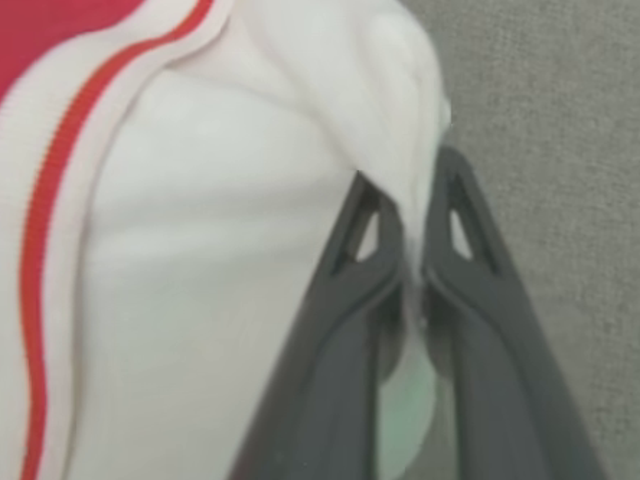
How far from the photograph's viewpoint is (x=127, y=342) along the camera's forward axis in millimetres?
165

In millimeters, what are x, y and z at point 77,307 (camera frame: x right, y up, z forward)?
(-53, -14, 166)

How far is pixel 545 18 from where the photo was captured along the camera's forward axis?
0.717 feet

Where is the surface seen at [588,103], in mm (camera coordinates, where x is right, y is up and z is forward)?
(88, 44, 218)

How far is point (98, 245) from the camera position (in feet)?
0.543

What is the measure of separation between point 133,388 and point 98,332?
15 millimetres

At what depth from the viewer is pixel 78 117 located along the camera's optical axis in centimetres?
16.4

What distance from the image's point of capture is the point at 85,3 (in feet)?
0.567

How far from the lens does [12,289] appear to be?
0.165 meters

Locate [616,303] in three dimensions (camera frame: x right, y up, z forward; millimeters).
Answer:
(91, -20, 212)

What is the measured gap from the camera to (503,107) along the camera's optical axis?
0.691ft

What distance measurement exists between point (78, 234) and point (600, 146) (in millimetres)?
155

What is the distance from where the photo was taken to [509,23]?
0.215 meters

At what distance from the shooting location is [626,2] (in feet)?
0.746
